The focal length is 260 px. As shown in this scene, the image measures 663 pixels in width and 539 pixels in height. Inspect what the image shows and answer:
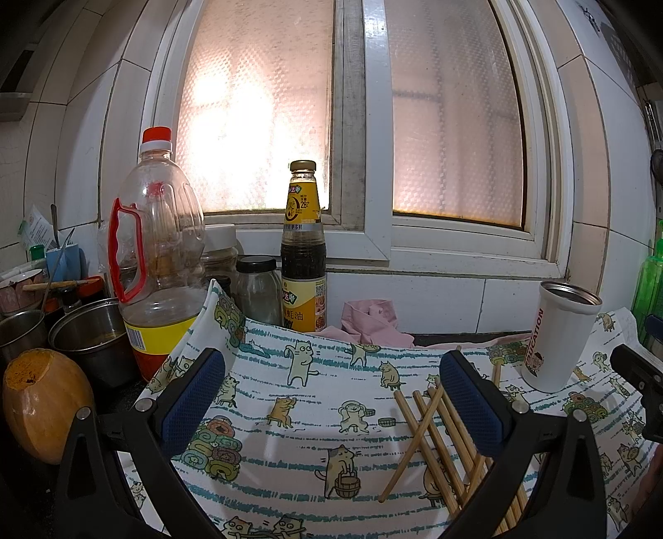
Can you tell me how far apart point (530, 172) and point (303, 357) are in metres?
0.526

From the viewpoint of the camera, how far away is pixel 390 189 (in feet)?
1.091

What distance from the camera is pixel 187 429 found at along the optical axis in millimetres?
65

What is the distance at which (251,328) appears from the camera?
272 mm

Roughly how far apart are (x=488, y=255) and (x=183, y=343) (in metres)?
0.442

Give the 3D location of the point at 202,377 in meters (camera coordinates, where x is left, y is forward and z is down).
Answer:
(0.047, 0.082, 0.037)

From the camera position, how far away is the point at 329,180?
37.2 cm

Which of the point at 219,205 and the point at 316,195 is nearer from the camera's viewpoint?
the point at 316,195

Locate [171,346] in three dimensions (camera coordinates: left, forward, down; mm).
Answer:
(141, 190, 62)

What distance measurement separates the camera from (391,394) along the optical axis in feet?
0.794

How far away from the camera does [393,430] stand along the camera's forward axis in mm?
194

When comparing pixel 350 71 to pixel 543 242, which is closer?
pixel 350 71

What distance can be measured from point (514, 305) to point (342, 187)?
1.130 ft

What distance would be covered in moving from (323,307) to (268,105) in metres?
0.339

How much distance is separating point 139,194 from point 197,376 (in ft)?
0.615

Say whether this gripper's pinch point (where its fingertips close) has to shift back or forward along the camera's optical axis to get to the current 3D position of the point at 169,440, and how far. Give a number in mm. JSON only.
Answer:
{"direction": "back", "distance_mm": 77}

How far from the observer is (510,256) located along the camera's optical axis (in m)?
0.366

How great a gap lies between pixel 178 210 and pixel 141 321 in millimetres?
106

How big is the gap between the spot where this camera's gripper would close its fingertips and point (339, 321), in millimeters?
253

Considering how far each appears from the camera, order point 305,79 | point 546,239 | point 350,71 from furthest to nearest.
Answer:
point 546,239 > point 305,79 > point 350,71

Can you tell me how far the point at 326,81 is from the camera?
0.325 metres

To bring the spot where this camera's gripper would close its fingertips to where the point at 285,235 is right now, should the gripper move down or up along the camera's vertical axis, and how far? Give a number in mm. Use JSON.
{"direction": "up", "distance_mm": 86}

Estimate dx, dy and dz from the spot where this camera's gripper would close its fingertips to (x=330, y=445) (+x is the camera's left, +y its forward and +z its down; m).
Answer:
(0.000, 0.049, 0.106)

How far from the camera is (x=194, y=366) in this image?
84 millimetres

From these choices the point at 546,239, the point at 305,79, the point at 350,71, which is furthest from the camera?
the point at 546,239

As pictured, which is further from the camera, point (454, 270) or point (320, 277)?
point (454, 270)

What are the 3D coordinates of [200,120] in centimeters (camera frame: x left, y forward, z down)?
(23.9, 36.1, -28.9)
